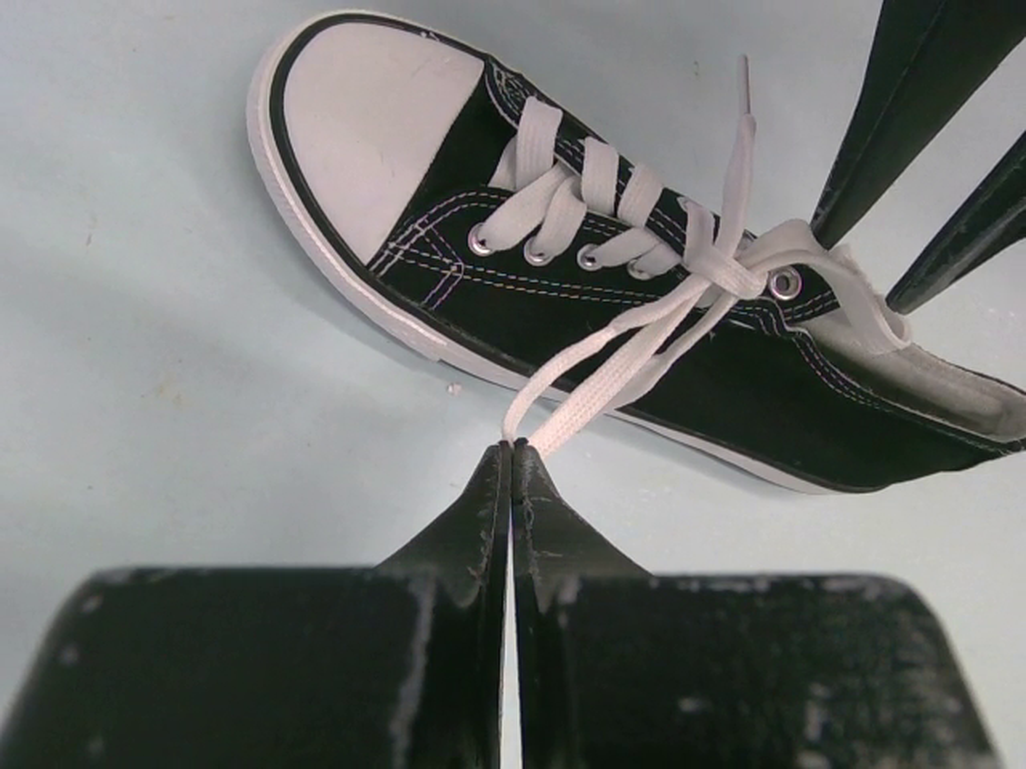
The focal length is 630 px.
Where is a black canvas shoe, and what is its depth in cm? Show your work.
Position in the image: (457, 204)
Opposite edges: (267, 185), (931, 355)
Span in pixels = sqrt((931 - 267)^2 + (355 - 185)^2) = 685 px
Actual span: about 20.7 cm
Distance from the camera = focal length * actual span / span in pixels = 630 * 20.7 / 685 = 19.0 cm
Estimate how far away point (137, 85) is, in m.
0.20
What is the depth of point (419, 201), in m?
0.18
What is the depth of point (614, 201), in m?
0.17
